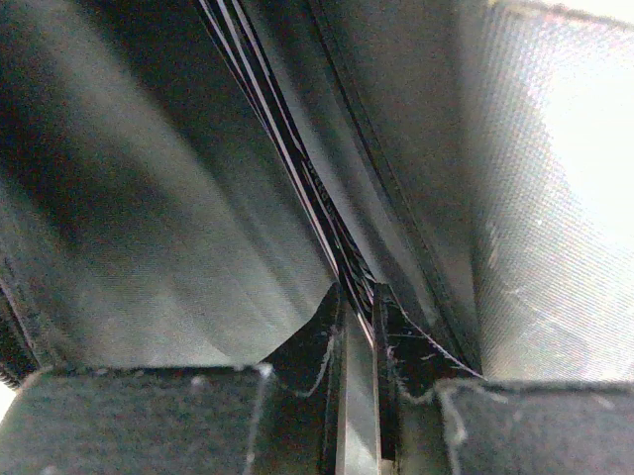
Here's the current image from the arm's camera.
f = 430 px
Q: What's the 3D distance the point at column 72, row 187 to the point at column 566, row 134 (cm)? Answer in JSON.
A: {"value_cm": 14.8}
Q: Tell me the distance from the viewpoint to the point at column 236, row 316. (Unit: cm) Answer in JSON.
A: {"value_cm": 18.2}
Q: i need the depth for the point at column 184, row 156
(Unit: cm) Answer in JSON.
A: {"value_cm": 15.2}
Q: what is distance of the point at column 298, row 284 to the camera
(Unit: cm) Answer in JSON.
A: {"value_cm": 17.7}
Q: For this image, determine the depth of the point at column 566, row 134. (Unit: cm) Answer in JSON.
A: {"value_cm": 7.9}
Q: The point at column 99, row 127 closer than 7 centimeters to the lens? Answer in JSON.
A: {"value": false}
